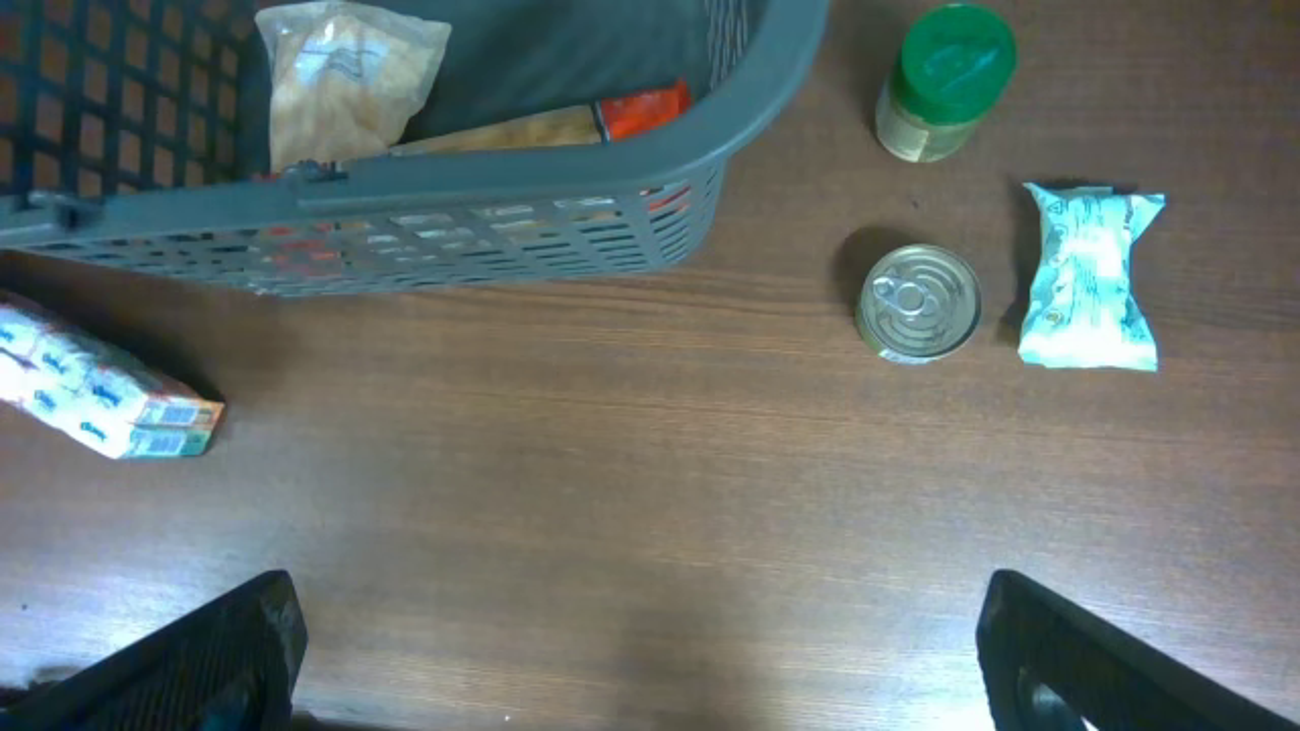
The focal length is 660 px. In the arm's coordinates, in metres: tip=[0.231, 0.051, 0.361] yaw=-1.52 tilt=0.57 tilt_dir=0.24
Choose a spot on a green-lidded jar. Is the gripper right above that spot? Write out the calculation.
Green-lidded jar: at (955, 68)
Where the gripper would land: (710, 483)
Error right in the image ≈ 0.151 m
Error up in the image ≈ 0.249 m
Image right, in the arm's axes = (cos(yaw), sin(yaw)) = (cos(-1.52), sin(-1.52)) = (0.051, -0.999)
Image up, in the arm's axes = (-sin(yaw), cos(yaw)) = (0.999, 0.051)
Move = error right × image right + error up × image up = 0.151 × (0.051, -0.999) + 0.249 × (0.999, 0.051) = (0.256, -0.138) m
New position = tip + move = (0.231, 0.051) + (0.256, -0.138) = (0.487, -0.087) m
Distance to move = √(0.256² + (-0.138)²) = 0.291 m
Lined up (within 0.02 m)? 0.291 ≥ 0.02, so no
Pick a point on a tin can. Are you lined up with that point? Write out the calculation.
Tin can: at (919, 305)
Where the gripper would land: (710, 483)
Error right in the image ≈ 0.137 m
Error up in the image ≈ 0.116 m
Image right, in the arm's axes = (cos(yaw), sin(yaw)) = (cos(-1.52), sin(-1.52)) = (0.051, -0.999)
Image up, in the arm's axes = (-sin(yaw), cos(yaw)) = (0.999, 0.051)
Move = error right × image right + error up × image up = 0.137 × (0.051, -0.999) + 0.116 × (0.999, 0.051) = (0.123, -0.131) m
New position = tip + move = (0.231, 0.051) + (0.123, -0.131) = (0.354, -0.080) m
Distance to move = √(0.123² + (-0.131)²) = 0.180 m
Lined up (within 0.02 m)? 0.180 ≥ 0.02, so no
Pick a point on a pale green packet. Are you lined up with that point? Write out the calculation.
Pale green packet: at (1085, 331)
Where the gripper would land: (710, 483)
Error right in the image ≈ 0.239 m
Error up in the image ≈ 0.097 m
Image right, in the arm's axes = (cos(yaw), sin(yaw)) = (cos(-1.52), sin(-1.52)) = (0.051, -0.999)
Image up, in the arm's axes = (-sin(yaw), cos(yaw)) = (0.999, 0.051)
Move = error right × image right + error up × image up = 0.239 × (0.051, -0.999) + 0.097 × (0.999, 0.051) = (0.109, -0.234) m
New position = tip + move = (0.231, 0.051) + (0.109, -0.234) = (0.340, -0.183) m
Distance to move = √(0.109² + (-0.234)²) = 0.258 m
Lined up (within 0.02 m)? 0.258 ≥ 0.02, so no
